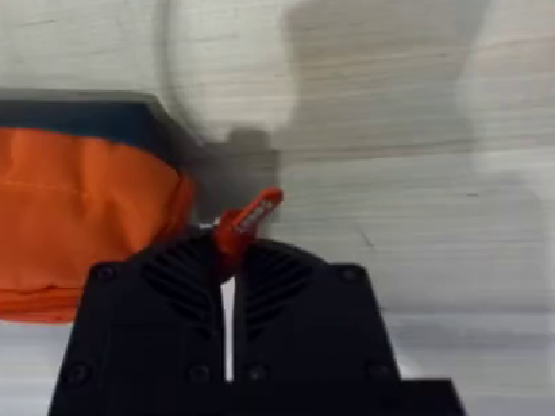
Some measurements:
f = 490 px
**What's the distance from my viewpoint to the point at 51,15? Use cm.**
20.6 cm

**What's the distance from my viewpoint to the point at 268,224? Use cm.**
24.8 cm

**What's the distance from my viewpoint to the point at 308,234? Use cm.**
24.9 cm

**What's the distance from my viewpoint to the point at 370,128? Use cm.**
22.3 cm

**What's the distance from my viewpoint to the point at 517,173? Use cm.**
22.9 cm

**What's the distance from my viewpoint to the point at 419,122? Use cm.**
22.1 cm

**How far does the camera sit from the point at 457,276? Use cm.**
25.6 cm

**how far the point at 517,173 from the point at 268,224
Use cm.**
11.4 cm

